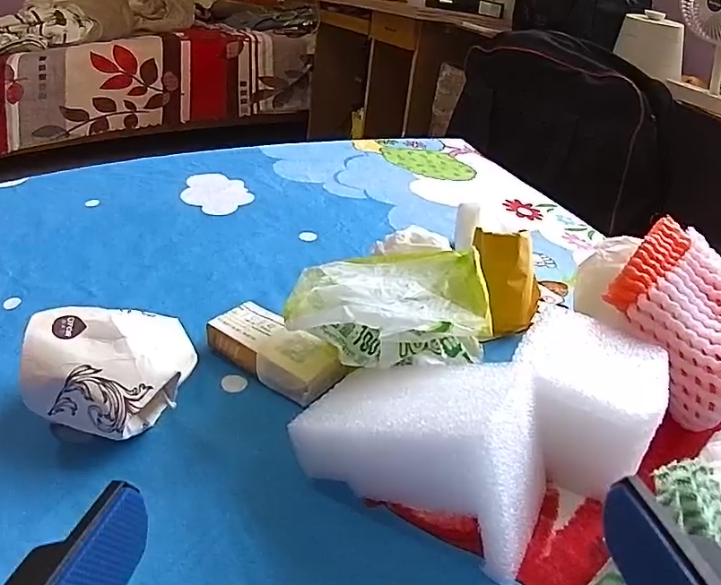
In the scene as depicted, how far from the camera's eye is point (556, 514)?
0.206 m

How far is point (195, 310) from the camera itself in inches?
12.15

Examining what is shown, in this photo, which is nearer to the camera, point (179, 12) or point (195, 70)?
point (195, 70)

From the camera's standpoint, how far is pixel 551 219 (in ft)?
1.554

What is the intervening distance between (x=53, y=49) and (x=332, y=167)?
187.6 centimetres

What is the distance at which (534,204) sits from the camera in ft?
1.632

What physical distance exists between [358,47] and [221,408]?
2099 millimetres

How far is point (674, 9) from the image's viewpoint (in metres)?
1.092

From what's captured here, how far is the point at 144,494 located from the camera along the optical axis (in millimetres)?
198

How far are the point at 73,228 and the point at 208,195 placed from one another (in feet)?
0.382

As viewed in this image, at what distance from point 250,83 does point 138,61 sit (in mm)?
482

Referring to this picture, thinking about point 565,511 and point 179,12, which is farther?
point 179,12

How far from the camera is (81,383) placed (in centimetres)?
19.3

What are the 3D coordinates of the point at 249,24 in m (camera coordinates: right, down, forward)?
(-0.525, -1.272, 2.359)

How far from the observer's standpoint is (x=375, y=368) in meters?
0.231

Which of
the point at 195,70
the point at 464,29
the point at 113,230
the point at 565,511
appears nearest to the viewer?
the point at 565,511

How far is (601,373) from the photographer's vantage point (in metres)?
0.208

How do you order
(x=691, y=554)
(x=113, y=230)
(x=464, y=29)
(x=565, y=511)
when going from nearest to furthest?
(x=691, y=554)
(x=565, y=511)
(x=113, y=230)
(x=464, y=29)

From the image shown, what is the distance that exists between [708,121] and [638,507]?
104.0 centimetres

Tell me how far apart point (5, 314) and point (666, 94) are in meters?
1.059

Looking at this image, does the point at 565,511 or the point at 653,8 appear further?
the point at 653,8

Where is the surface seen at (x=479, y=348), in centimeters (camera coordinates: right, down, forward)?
(4.8, 2.3, 22.1)

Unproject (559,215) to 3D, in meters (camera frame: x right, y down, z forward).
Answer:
(0.183, -0.073, 0.485)
